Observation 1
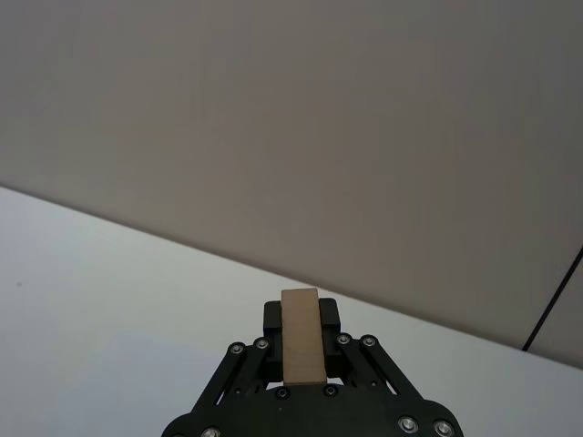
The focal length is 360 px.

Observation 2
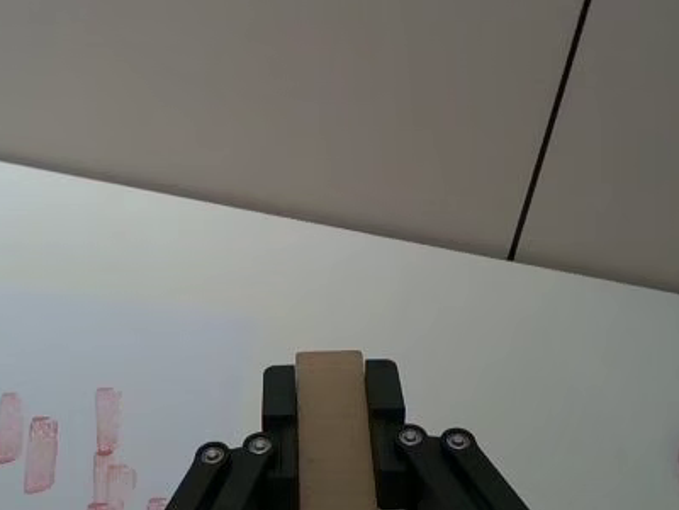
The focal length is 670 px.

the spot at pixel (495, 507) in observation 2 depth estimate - 13 centimeters.
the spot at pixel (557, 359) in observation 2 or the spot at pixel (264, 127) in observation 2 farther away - The spot at pixel (264, 127) in observation 2.
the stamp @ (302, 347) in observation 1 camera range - 14 centimeters.
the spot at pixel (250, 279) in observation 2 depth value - 43 centimeters.
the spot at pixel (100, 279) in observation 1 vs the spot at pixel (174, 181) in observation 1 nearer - The spot at pixel (100, 279) in observation 1.
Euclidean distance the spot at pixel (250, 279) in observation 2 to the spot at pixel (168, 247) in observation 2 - 6 centimeters.
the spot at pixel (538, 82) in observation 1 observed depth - 31 centimeters.
